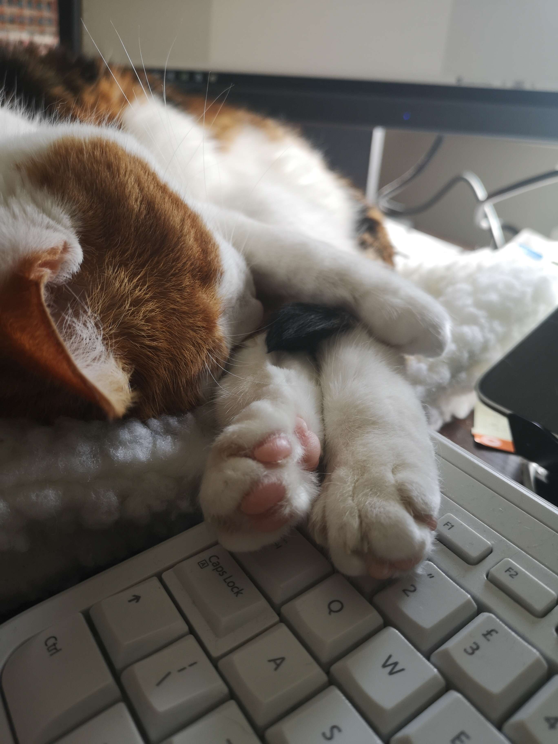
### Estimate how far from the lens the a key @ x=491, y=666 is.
I'd say 4.8 inches.

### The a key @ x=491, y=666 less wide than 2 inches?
yes

